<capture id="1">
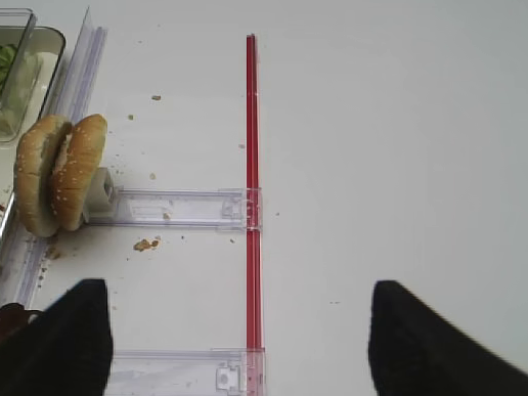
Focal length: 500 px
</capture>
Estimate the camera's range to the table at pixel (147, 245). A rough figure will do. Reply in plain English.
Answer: 384 millimeters from the camera.
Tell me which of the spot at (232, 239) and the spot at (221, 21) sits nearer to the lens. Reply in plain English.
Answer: The spot at (232, 239) is in front.
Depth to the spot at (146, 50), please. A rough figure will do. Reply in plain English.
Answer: 518 millimeters from the camera.
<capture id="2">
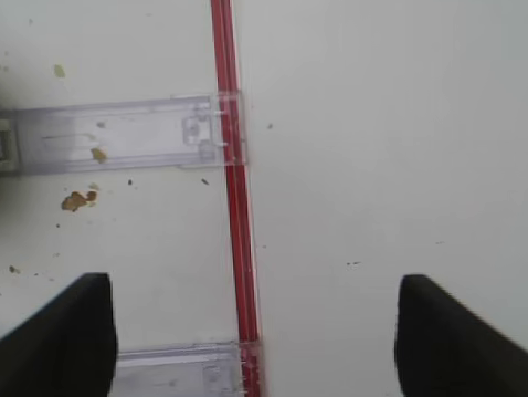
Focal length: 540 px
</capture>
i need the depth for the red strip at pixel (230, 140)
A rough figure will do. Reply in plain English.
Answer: Looks like 278 millimeters.
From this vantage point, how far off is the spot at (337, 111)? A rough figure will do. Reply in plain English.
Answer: I'd say 276 millimeters.
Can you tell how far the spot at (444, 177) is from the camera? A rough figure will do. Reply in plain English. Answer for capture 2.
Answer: Its depth is about 282 millimeters.
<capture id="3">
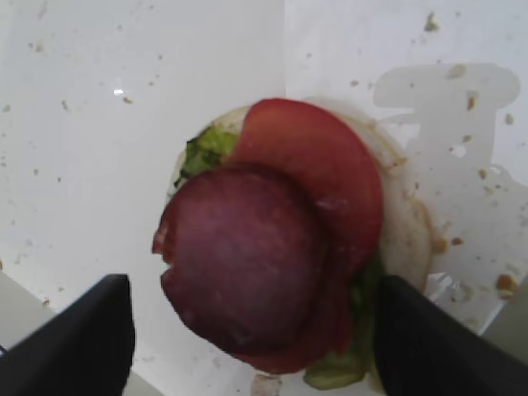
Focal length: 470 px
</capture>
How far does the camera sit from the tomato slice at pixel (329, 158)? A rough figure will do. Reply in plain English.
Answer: It's 129 millimeters away.
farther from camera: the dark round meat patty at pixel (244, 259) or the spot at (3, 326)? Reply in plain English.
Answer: The spot at (3, 326).
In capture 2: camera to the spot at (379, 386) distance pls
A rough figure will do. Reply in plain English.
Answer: Depth: 299 millimeters.
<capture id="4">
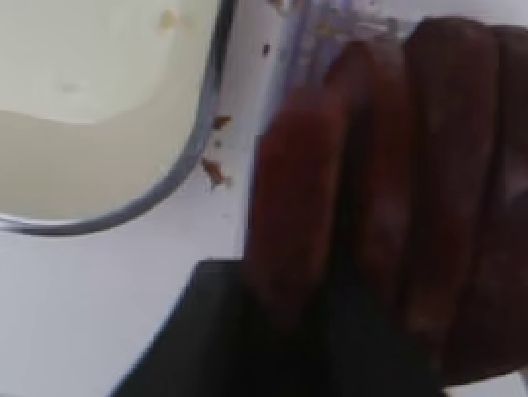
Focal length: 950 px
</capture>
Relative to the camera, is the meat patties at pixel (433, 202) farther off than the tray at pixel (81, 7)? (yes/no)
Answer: no
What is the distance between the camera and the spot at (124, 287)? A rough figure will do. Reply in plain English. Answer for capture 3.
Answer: 111 millimeters from the camera.
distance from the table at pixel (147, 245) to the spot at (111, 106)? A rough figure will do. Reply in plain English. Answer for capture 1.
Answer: The distance is about 160 millimeters.
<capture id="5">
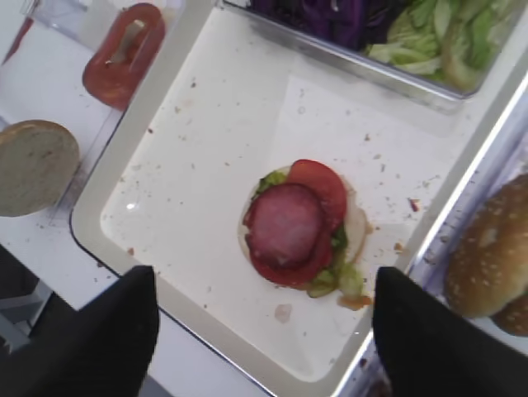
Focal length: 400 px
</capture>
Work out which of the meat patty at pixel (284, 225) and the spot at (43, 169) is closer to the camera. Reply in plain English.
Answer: Looks like the meat patty at pixel (284, 225).
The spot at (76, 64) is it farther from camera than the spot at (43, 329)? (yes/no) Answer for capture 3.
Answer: yes
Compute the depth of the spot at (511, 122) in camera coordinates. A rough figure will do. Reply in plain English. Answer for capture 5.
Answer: The spot at (511, 122) sits about 266 millimeters away.
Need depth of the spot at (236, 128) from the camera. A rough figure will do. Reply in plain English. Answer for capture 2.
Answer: The spot at (236, 128) sits about 277 millimeters away.
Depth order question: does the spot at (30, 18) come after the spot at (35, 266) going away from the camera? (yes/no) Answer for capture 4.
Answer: no
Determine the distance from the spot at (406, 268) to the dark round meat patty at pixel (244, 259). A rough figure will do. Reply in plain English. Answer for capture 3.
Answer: I get 48 millimeters.
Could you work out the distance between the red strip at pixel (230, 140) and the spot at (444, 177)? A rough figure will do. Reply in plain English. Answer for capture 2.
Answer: Straight line: 113 millimeters.
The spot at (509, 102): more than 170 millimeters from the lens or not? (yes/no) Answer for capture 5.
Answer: yes
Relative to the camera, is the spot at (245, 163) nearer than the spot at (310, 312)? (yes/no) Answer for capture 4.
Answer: no
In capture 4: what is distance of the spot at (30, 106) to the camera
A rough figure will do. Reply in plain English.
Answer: Roughly 184 millimeters from the viewpoint.
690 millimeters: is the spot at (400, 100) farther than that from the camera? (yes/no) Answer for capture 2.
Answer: no
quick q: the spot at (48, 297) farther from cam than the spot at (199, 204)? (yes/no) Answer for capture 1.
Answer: no
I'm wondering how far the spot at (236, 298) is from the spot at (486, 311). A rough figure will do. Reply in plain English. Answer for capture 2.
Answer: Around 133 millimeters.
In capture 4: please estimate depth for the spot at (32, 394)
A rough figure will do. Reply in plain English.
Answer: Depth: 219 millimeters.
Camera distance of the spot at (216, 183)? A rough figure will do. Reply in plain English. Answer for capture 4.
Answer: About 191 millimeters.
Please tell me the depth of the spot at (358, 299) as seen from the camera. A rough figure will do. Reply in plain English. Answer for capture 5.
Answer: I'd say 279 millimeters.
